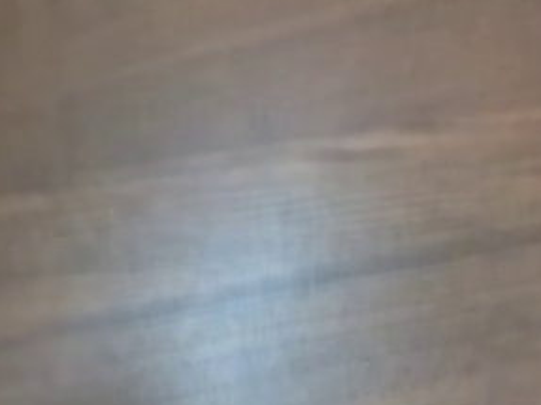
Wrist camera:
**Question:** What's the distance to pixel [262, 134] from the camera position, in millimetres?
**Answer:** around 343 mm

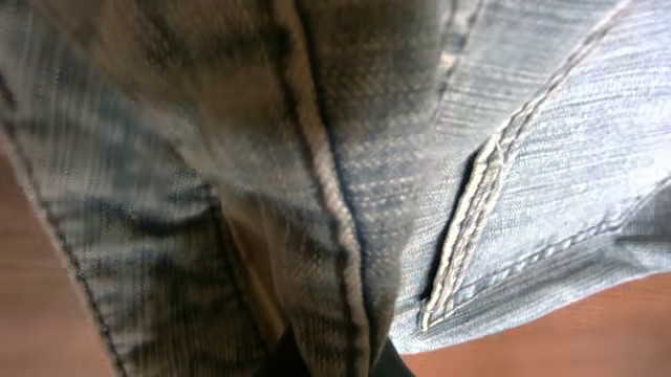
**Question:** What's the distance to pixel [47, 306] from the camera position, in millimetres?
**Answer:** around 115 mm

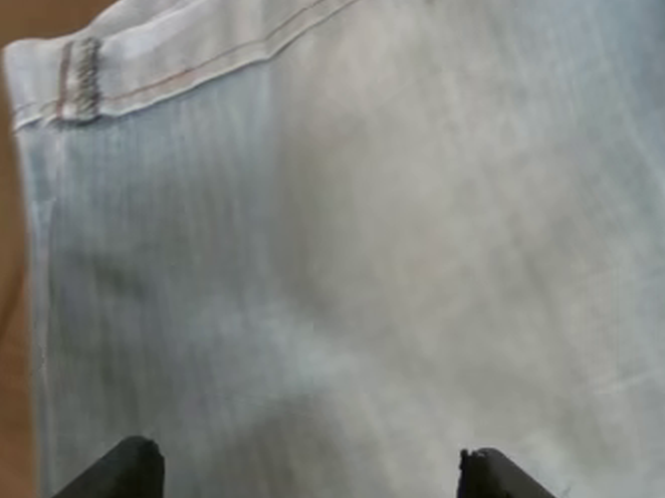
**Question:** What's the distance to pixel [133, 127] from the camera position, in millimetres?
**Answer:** around 342 mm

